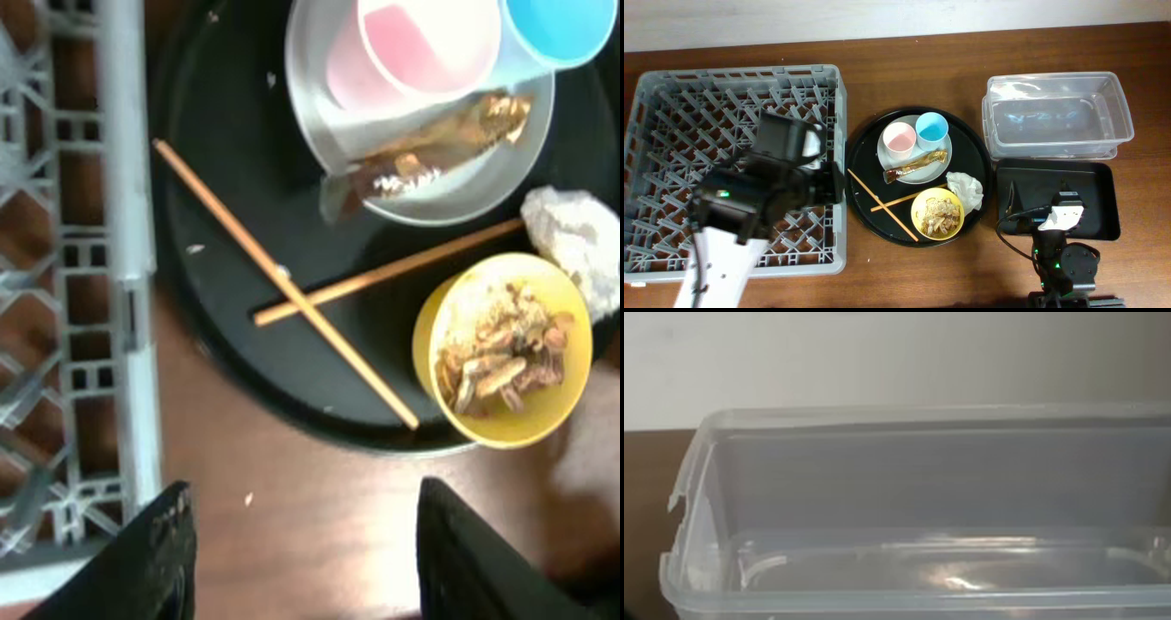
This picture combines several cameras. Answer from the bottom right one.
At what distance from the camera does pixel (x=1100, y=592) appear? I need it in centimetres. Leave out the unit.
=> 25.7
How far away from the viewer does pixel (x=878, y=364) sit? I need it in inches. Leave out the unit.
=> 23.7
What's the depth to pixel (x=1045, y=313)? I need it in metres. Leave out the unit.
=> 0.604
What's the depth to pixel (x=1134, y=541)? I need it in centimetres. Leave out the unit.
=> 46.7
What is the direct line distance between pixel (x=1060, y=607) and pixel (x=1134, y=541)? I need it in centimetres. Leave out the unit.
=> 23.6
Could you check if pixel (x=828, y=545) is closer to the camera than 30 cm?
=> no
